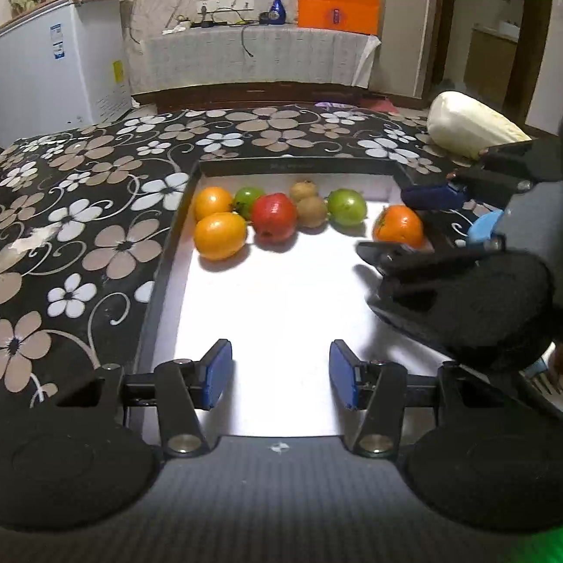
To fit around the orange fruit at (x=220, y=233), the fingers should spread 1.4 in.
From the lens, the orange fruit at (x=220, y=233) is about 8.4 in away.
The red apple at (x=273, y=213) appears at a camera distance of 8.9 in.
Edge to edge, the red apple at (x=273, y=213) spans 1.3 in.
